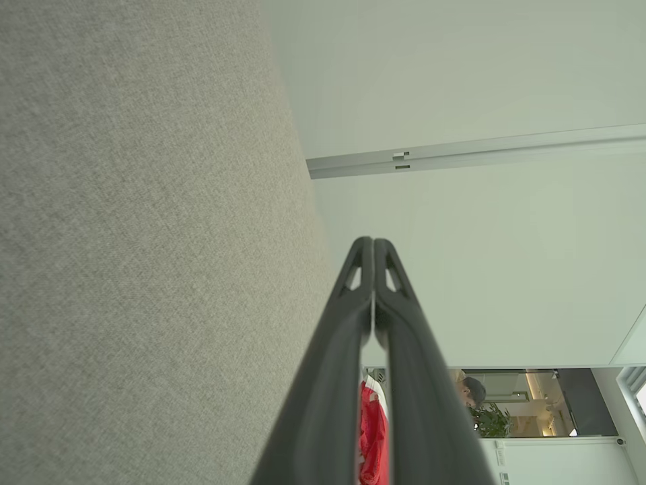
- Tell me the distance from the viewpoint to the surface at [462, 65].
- Approximately 22.1in
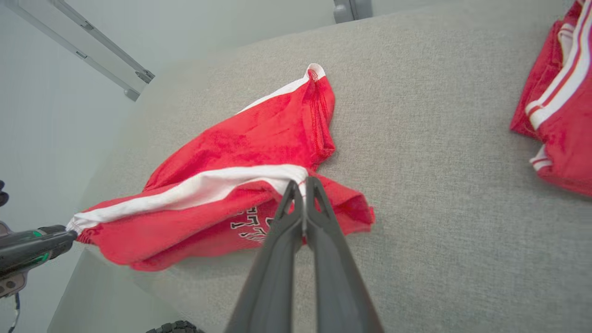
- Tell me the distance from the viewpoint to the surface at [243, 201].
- Approximately 6.1in
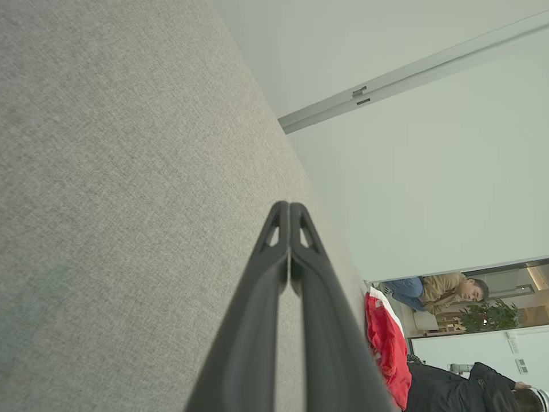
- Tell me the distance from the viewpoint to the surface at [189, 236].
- Approximately 7.2in
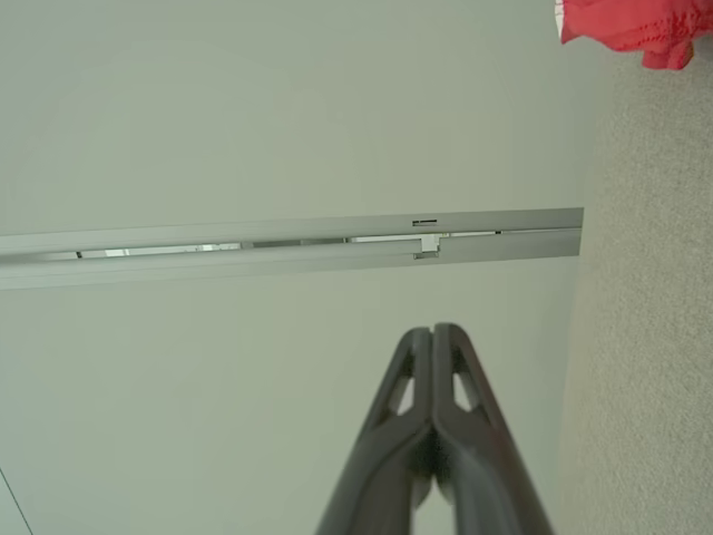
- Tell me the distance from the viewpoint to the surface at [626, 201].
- Approximately 9.9in
